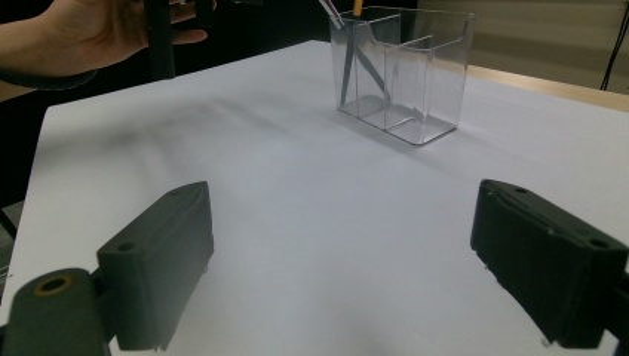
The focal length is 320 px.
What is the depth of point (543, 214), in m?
0.068
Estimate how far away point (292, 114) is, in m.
0.380
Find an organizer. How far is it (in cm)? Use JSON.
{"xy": [401, 48], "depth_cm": 25.4}
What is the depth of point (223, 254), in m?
0.210
